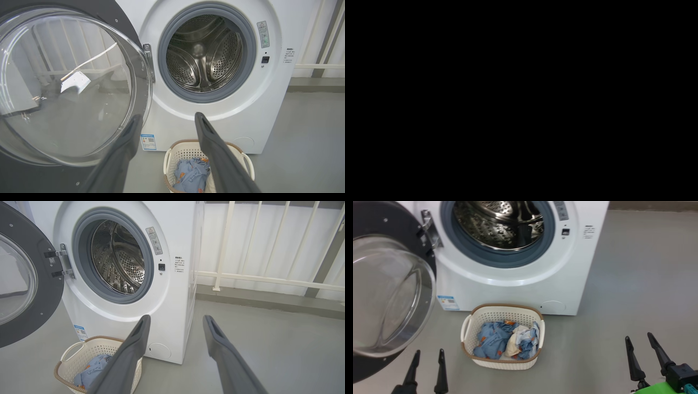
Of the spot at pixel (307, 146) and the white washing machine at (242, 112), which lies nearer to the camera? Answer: white washing machine at (242, 112)
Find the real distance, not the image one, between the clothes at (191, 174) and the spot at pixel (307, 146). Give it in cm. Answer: 64.4
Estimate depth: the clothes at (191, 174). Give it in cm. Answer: 48.2
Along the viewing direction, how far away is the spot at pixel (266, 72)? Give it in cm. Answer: 44.6
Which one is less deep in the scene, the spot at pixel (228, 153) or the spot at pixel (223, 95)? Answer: spot at pixel (228, 153)
